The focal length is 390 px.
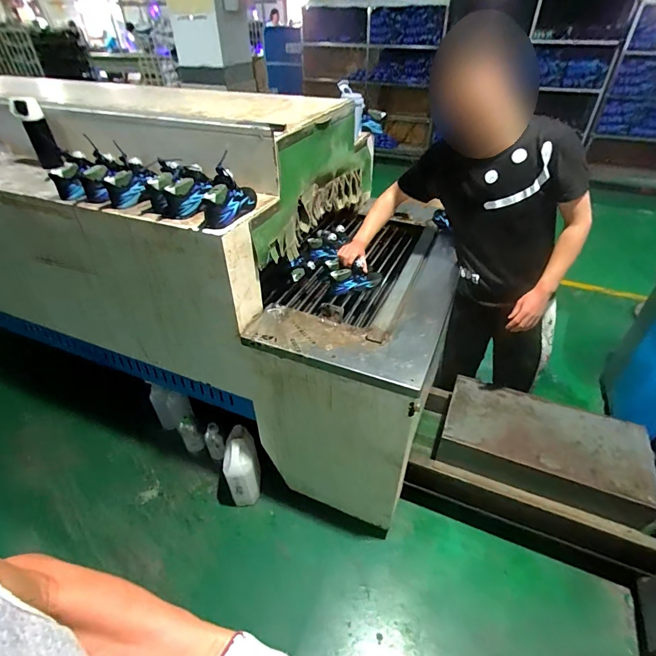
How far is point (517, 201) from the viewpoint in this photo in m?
1.130

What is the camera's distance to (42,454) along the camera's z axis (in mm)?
1770

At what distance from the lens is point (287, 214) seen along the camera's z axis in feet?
3.668

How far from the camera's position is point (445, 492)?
1.443 metres

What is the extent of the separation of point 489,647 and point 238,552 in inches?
36.07

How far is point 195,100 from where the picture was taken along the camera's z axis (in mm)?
1500

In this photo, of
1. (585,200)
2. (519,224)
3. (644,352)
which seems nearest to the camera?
(585,200)

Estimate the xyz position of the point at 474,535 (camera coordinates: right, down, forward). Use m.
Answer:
(0.567, 0.804, 1.517)

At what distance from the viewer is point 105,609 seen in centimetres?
38.6

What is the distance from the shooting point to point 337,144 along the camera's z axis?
4.425 ft

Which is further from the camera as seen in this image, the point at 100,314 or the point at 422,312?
the point at 100,314

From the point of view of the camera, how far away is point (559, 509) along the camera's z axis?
4.229ft

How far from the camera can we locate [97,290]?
1.253m

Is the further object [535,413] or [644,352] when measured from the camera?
[644,352]

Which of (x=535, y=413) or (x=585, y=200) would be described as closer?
(x=585, y=200)

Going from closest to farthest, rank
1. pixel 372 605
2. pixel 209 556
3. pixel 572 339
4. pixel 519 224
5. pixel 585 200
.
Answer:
pixel 585 200, pixel 519 224, pixel 372 605, pixel 209 556, pixel 572 339

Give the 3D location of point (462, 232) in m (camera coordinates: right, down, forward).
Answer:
(0.447, -0.318, 1.300)

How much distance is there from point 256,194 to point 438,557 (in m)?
1.422

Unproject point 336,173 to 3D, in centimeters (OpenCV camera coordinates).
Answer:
(2.9, -55.0, 139.4)

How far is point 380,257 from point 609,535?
1.222m

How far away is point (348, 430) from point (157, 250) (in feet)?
2.387

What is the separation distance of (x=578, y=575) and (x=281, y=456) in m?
1.145

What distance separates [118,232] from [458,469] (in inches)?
51.53
